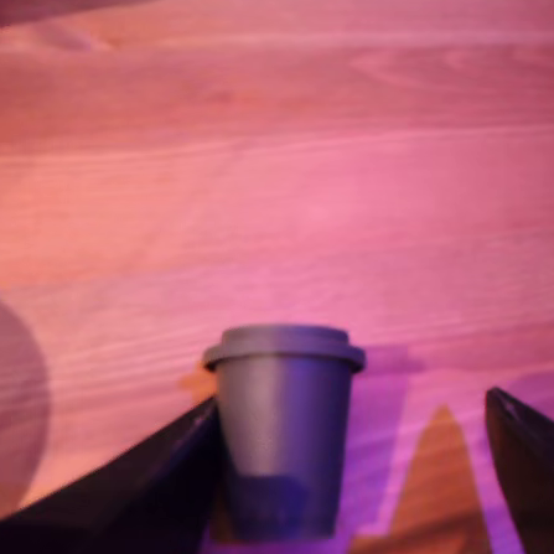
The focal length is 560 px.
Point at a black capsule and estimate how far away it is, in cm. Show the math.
Pixel: (283, 424)
Edge pixels: (282, 324), (292, 540)
Size in the image = √((292 − 282)² + (540 − 324)²) = 216 px
Physical size ≈ 4.2 cm
Distance from the camera = focal length × physical size ÷ size in the image = 560 × 4.2 ÷ 216 = 10.9 cm
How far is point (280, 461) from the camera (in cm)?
11.1
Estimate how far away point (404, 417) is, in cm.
14.5
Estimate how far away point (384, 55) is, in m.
0.221
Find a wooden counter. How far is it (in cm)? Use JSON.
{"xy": [428, 207], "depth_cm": 18.4}
